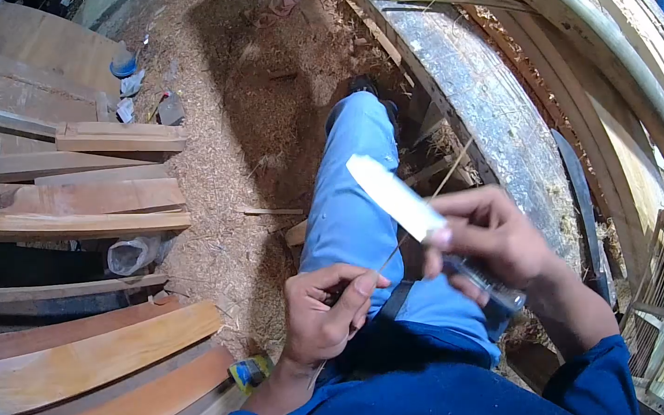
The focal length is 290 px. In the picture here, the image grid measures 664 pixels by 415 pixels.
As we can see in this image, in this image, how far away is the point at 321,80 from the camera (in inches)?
39.23

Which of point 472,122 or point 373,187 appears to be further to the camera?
point 472,122

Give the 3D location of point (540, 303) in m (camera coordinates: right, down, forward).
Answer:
(0.204, 0.101, 0.217)

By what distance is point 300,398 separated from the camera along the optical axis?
0.966 feet

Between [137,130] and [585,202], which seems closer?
[585,202]

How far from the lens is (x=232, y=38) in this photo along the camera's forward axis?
3.624ft

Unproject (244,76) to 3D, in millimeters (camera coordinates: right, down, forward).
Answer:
(-374, -537, 1069)

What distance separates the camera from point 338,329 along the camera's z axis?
0.769ft

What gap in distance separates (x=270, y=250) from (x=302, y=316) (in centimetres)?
70.0

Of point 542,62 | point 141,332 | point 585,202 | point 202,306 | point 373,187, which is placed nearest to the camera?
point 373,187

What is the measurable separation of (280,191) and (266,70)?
0.515 meters

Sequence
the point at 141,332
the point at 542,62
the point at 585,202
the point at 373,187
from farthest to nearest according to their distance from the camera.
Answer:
the point at 141,332 > the point at 542,62 > the point at 585,202 > the point at 373,187

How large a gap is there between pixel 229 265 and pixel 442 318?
2.455ft

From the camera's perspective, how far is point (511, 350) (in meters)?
0.742

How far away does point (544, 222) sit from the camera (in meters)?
0.323

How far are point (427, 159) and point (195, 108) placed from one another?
939mm

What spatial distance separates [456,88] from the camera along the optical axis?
1.168 feet

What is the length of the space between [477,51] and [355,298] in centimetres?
39.4

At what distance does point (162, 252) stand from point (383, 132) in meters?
0.977

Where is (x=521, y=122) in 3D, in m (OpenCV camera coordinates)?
(0.273, -0.119, 0.335)

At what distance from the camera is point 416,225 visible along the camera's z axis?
21.4 cm

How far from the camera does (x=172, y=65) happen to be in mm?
1167

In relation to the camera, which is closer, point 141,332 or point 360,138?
point 360,138
